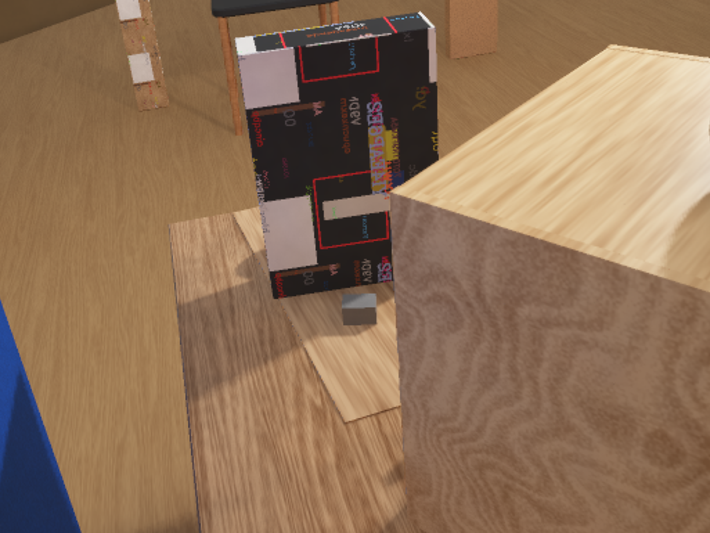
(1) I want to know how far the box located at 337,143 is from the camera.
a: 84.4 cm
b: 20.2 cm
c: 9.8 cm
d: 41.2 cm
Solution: a
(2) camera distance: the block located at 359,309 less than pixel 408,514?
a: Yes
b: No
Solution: b
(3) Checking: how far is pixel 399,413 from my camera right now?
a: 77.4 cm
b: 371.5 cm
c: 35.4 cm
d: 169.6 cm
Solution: a
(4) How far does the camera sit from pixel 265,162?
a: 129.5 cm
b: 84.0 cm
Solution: b
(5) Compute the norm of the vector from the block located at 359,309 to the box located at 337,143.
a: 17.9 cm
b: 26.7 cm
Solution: a
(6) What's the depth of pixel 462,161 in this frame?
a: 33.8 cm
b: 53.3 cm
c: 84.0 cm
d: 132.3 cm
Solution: b
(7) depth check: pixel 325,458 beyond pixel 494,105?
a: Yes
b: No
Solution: b
